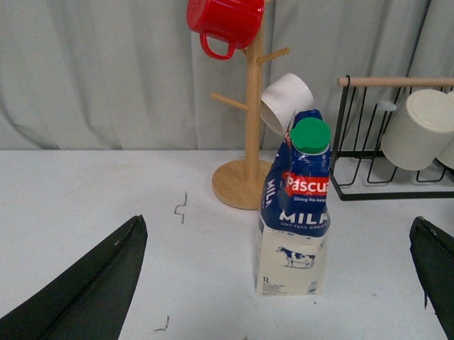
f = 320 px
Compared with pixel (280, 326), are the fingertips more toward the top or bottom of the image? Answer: top
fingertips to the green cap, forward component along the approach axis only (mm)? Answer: 156 millimetres
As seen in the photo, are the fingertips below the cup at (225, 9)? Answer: yes
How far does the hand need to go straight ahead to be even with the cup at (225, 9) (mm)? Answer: 302 millimetres
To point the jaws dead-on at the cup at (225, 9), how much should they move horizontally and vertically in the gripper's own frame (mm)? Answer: 27 millimetres left, 29 millimetres up
